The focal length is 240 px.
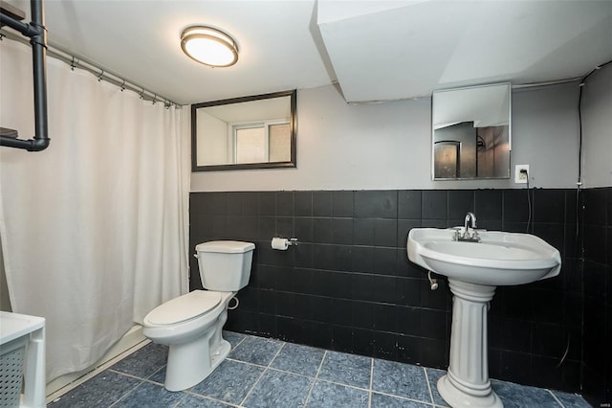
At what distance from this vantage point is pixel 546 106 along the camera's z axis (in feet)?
4.58

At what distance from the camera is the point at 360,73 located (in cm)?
131

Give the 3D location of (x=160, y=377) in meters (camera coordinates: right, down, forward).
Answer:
(-0.91, 1.08, 1.46)

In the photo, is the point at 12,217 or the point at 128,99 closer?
the point at 12,217

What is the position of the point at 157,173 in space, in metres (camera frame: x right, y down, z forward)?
(-1.18, -0.24, 1.87)

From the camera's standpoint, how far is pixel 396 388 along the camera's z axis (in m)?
1.38

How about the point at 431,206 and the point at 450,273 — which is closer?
the point at 450,273

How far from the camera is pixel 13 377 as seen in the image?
744 millimetres

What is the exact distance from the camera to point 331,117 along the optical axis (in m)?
1.76

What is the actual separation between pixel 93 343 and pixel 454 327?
7.17 ft

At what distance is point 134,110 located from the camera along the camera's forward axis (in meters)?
1.72

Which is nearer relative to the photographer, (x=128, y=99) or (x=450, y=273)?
(x=450, y=273)

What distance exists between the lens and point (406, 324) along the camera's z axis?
5.22 feet

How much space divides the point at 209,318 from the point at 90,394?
73 cm

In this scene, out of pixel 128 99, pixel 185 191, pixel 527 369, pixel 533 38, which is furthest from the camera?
pixel 185 191

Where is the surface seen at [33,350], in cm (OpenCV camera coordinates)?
(-89, 48, 77)

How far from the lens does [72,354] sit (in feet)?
4.51

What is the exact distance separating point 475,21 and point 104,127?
83.4 inches

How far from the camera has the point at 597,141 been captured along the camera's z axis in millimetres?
1241

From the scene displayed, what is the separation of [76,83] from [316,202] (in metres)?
1.65

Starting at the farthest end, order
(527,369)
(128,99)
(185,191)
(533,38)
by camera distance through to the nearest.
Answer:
(185,191) → (128,99) → (527,369) → (533,38)

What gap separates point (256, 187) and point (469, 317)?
1642mm

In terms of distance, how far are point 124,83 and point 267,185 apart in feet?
4.02
